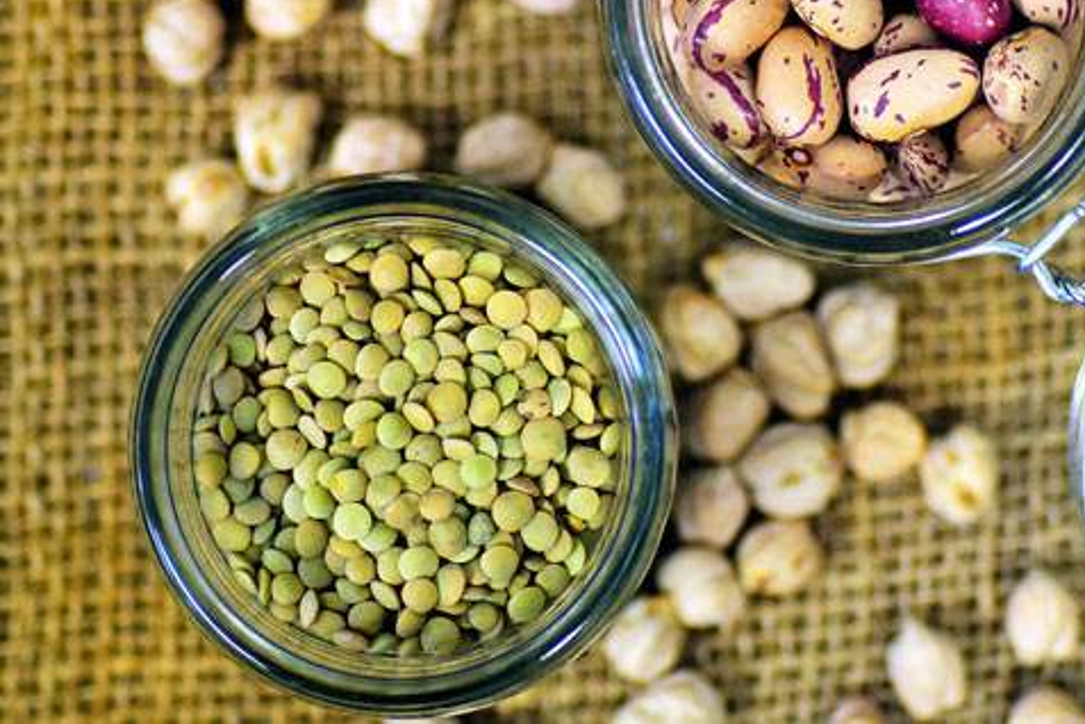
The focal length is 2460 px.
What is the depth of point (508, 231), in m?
0.295
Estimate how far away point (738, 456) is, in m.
0.332
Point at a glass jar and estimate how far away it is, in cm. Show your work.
Pixel: (187, 381)
Opposite edges: (187, 276), (610, 618)
Apparent span = √((610 − 187)² + (618 − 276)²) = 544 px
Actual span ≈ 6.5 cm
Depth = focal length × actual span / apparent span = 2460 × 6.5 / 544 = 29.4 cm
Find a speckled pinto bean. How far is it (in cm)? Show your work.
Pixel: (910, 92)
Opposite edges: (849, 112), (974, 71)
Apparent span = √((974 − 849)² + (112 − 71)²) = 132 px
Actual span ≈ 1.5 cm
Depth = focal length × actual span / apparent span = 2460 × 1.5 / 132 = 28.0 cm
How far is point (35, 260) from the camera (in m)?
0.332
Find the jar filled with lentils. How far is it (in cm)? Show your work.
Pixel: (406, 445)
Opposite edges: (142, 381), (665, 513)
Apparent span = √((665 − 142)² + (513 − 381)²) = 539 px
Actual span ≈ 6.5 cm
Depth = focal length × actual span / apparent span = 2460 × 6.5 / 539 = 29.7 cm
